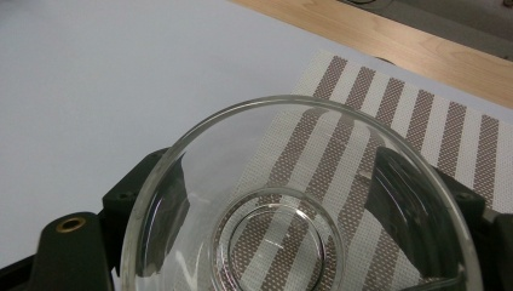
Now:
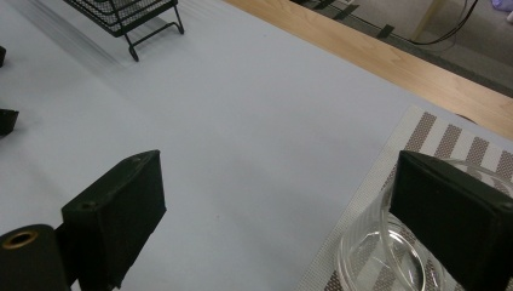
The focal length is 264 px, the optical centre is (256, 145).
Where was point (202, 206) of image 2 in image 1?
[42, 213]
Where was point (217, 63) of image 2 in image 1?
[77, 25]
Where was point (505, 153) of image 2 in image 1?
[421, 92]
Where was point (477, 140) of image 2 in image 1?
[392, 80]
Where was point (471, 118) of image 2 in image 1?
[390, 59]
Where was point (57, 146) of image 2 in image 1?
out of view
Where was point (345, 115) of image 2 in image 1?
[240, 70]
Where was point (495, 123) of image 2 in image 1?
[414, 62]
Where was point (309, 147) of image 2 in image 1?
[192, 114]
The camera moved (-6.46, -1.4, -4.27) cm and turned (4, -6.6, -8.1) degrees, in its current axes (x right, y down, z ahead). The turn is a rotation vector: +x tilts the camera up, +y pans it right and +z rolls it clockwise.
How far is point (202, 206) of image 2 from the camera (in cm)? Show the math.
In image 1: (42, 213)
Lens distortion: small
Without the rotation = (42, 213) rotated by (-4, 6.6, 8.1) degrees = (77, 199)
Disparity in x = 77 - 202 = -125 px
Pixels from centre = 77 - 256 = -179 px
Depth = (focal length * move right - pixels from centre * move ahead) / disparity = (264 * (-6.46) - (-179) * (-4.27)) / (-125) = (-1705.44 - 764.33) / (-125) = -2469.77 / (-125) = 19.8 cm
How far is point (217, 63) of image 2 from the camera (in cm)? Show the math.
In image 1: (77, 25)
Lens distortion: small
Without the rotation = (77, 25) rotated by (-4, 6.6, 8.1) degrees = (138, 34)
Disparity in x = 138 - 217 = -79 px
Pixels from centre = 138 - 256 = -118 px
Depth = (focal length * move right - pixels from centre * move ahead) / disparity = (264 * (-6.46) - (-118) * (-4.27)) / (-79) = (-1705.44 - 503.86) / (-79) = -2209.3 / (-79) = 28.0 cm
